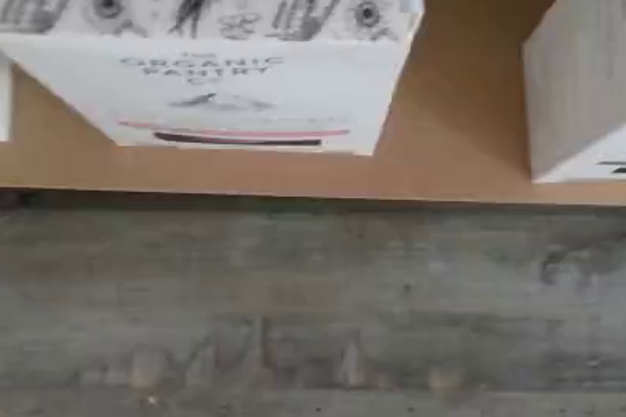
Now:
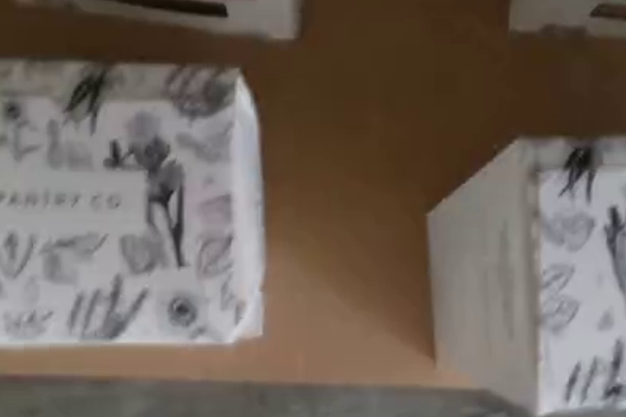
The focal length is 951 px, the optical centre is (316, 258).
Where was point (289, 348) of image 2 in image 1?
[397, 167]
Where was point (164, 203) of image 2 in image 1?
out of view
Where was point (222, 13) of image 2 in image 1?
out of view
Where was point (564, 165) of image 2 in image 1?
out of view
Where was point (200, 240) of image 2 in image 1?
out of view
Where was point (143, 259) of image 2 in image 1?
out of view
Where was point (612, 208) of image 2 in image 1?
out of view
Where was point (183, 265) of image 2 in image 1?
out of view
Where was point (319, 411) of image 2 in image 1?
[413, 247]
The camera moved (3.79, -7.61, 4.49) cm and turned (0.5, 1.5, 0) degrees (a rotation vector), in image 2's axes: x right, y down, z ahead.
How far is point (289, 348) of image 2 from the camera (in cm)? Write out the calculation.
In image 1: (397, 167)
Lens distortion: small
Corrected for the turn = (397, 167) rotated by (-0.5, -1.5, 0) degrees = (372, 176)
Disparity in y = 176 - 348 = -172 px
Pixels from centre = 176 - 258 = -82 px
Depth = (focal length · move down - pixels from centre · move ahead) / disparity = (951 · (-7.61) - (-82) · 4.49) / (-172) = (-7237.11 - (-368.18)) / (-172) = -6868.93 / (-172) = 39.9 cm
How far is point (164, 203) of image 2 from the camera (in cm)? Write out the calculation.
In image 1: out of view, so can't triangulate
Depth by eye ≈ 21.5 cm
